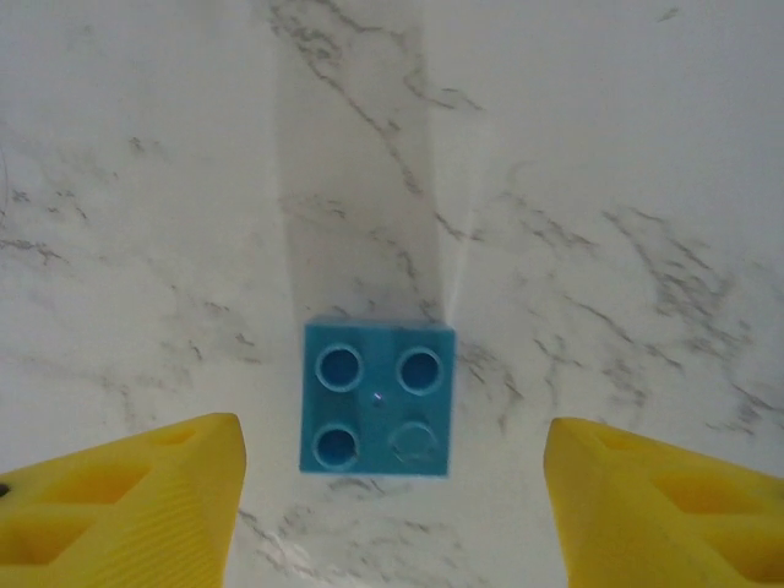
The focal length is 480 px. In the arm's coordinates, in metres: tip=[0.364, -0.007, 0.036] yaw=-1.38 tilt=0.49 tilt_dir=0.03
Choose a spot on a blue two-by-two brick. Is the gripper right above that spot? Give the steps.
Blue two-by-two brick: pixel (379, 397)
Where the gripper would land: (393, 434)
Error right in the picture ≈ -0.004 m
Error up in the picture ≈ 0.008 m
Picture right, in the arm's axes = (cos(yaw), sin(yaw)) = (cos(-1.38), sin(-1.38)) = (0.190, -0.982)
Picture up, in the arm's axes = (-sin(yaw), cos(yaw)) = (0.982, 0.190)
Move = error right * picture right + error up * picture up = -0.004 * (0.190, -0.982) + 0.008 * (0.982, 0.190) = (0.007, 0.005) m
Goal = tip + move = (0.364, -0.007) + (0.007, 0.005) = (0.371, -0.002) m
Distance to move = sqrt(0.007^2 + 0.005^2) = 0.009 m
Lined up (within 0.02 m)? 0.009 < 0.02, so yes
